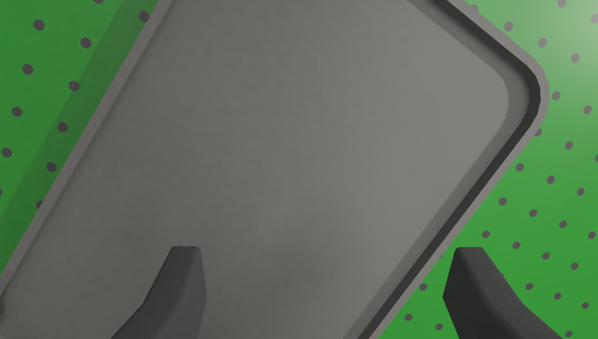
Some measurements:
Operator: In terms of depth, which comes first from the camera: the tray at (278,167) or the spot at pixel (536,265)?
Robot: the tray at (278,167)
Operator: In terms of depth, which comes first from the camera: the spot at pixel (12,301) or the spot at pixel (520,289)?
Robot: the spot at pixel (12,301)
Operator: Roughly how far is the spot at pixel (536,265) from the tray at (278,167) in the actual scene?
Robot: 16.0 cm
